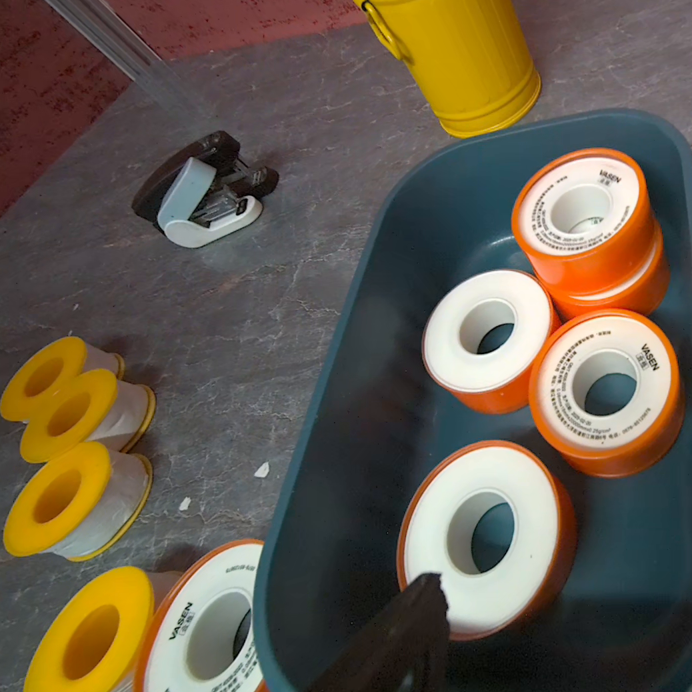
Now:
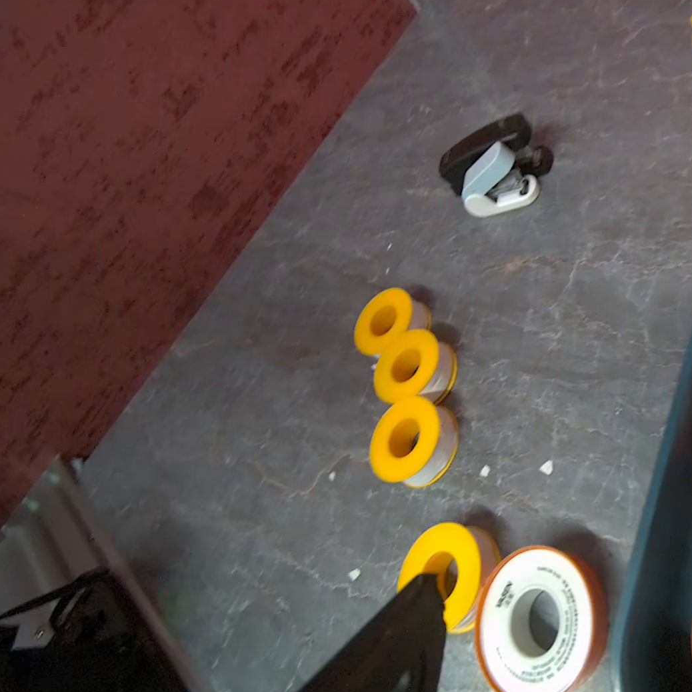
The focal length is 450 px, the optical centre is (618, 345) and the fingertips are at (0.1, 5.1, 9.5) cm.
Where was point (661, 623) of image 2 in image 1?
[345, 552]
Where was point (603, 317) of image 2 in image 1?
[328, 302]
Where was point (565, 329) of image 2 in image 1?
[286, 327]
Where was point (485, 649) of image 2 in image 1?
out of view
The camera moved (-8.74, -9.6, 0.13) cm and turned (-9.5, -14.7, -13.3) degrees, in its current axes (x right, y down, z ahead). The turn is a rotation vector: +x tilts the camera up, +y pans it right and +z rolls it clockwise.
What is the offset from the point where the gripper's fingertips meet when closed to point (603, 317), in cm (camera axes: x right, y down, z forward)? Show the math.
Same point in image 1: (328, 302)
Lens distortion: small
Without the rotation = (328, 302) rotated by (9.5, 14.7, 13.3) degrees = (486, 186)
Disparity in y = 186 − 317 = -131 px
Pixels from centre = 186 − 345 = -159 px
Depth = (focal length × move down − pixels from centre × move ahead) / disparity = (450 × (-9.6) − (-159) × 0.13) / (-131) = (-4320 − (-20.67)) / (-131) = -4299.33 / (-131) = 32.8 cm
Right of the camera = (x − centre x) × depth / focal length = (603 − 618) × 32.8 / 450 = -1.1 cm
Down from the camera = (y − centre y) × depth / focal length = (317 − 345) × 32.8 / 450 = -2.0 cm
Offset = (right, down, depth) − fingertips = (-1.1, -2.0, 32.8) − (0.1, 5.1, 9.5) = (-1.2, -7.1, 23.3) cm
Between the fingers? no
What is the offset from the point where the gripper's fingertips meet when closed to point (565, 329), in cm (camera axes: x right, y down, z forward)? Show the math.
Same point in image 1: (286, 327)
Lens distortion: small
Without the rotation = (286, 327) rotated by (9.5, 14.7, 13.3) degrees = (450, 203)
Disparity in y = 203 − 329 = -126 px
Pixels from centre = 203 − 345 = -142 px
Depth = (focal length × move down − pixels from centre × move ahead) / disparity = (450 × (-9.6) − (-142) × 0.13) / (-126) = (-4320 − (-18.46)) / (-126) = -4301.54 / (-126) = 34.1 cm
Right of the camera = (x − centre x) × depth / focal length = (565 − 618) × 34.1 / 450 = -4.0 cm
Down from the camera = (y − centre y) × depth / focal length = (329 − 345) × 34.1 / 450 = -1.2 cm
Offset = (right, down, depth) − fingertips = (-4.0, -1.2, 34.1) − (0.1, 5.1, 9.5) = (-4.1, -6.3, 24.6) cm
Between the fingers? no
